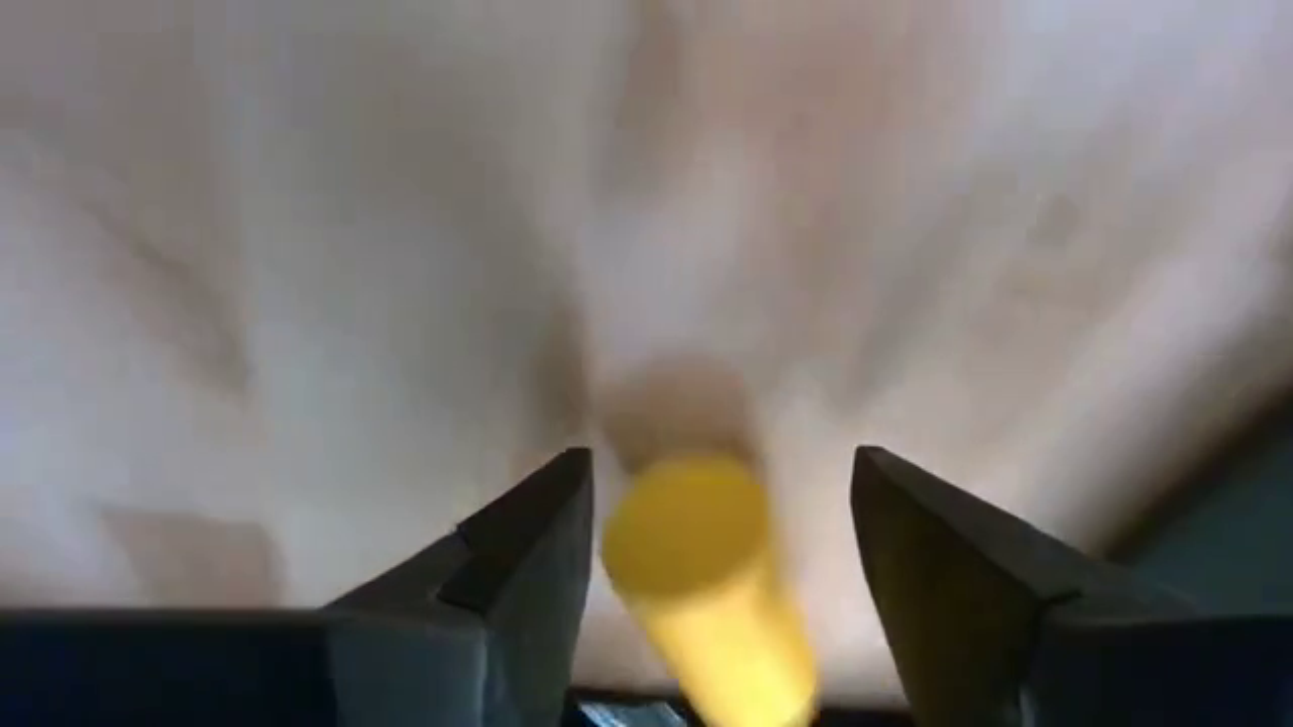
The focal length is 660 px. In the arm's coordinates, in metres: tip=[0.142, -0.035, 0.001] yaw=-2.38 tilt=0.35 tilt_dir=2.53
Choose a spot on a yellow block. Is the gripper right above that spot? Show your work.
Yellow block: at (695, 556)
Where the gripper would land: (718, 478)
Offset right in the picture ≈ -0.004 m
Offset up in the picture ≈ -0.006 m
Picture right, in the arm's axes = (cos(yaw), sin(yaw)) = (cos(-2.38), sin(-2.38)) = (-0.724, -0.690)
Picture up, in the arm's axes = (-sin(yaw), cos(yaw)) = (0.690, -0.724)
Move = offset right × picture right + offset up × picture up = -0.004 × (-0.724, -0.690) + (-0.006) × (0.690, -0.724) = (-0.001, 0.007) m
Goal = tip + move = (0.142, -0.035) + (-0.001, 0.007) = (0.141, -0.028) m
Distance to move = √((-0.001)² + 0.007²) = 0.007 m
Lined up (within 0.02 m)? 0.007 < 0.02, so yes
